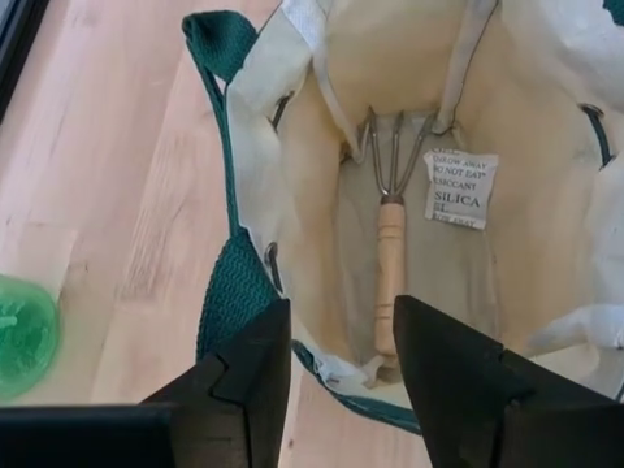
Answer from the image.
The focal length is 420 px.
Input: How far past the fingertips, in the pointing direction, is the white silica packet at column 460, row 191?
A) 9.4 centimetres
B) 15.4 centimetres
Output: B
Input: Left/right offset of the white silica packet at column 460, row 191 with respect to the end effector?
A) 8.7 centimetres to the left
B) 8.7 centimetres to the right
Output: B
